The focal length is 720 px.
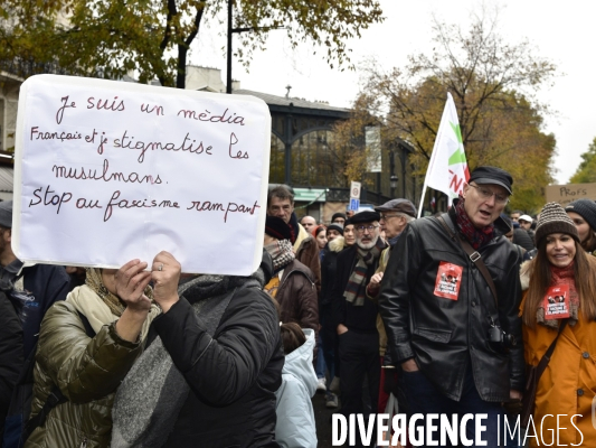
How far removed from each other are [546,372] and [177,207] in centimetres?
282

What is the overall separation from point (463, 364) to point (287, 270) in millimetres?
2220

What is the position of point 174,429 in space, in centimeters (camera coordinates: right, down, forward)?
(-39, 65, 226)

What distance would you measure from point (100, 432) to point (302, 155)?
47.1m

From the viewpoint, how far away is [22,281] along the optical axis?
14.0ft

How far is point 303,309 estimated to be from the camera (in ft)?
19.5

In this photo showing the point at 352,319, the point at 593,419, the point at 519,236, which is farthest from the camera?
the point at 519,236

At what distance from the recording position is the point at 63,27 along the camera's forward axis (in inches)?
451

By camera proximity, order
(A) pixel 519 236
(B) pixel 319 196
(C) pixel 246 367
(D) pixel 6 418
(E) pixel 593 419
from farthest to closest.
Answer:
1. (B) pixel 319 196
2. (A) pixel 519 236
3. (E) pixel 593 419
4. (D) pixel 6 418
5. (C) pixel 246 367

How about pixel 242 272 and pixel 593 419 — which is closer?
pixel 242 272

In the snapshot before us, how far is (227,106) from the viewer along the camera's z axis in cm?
222

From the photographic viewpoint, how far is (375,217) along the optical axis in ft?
21.3

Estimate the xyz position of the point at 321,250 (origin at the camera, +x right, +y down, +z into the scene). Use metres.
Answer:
(0.35, 0.39, 10.66)

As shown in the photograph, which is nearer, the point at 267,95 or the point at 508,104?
the point at 508,104

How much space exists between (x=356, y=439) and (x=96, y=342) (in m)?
4.78

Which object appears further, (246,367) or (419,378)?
(419,378)

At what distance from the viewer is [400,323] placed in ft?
13.9

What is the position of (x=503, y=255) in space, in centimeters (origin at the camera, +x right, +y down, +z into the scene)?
(124, 19, 435)

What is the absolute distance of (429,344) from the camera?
13.7 feet

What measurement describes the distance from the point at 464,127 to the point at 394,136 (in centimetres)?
304

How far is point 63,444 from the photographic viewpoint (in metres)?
2.37

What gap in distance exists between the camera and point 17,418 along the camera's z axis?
9.30 ft

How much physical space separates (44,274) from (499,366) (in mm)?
2766
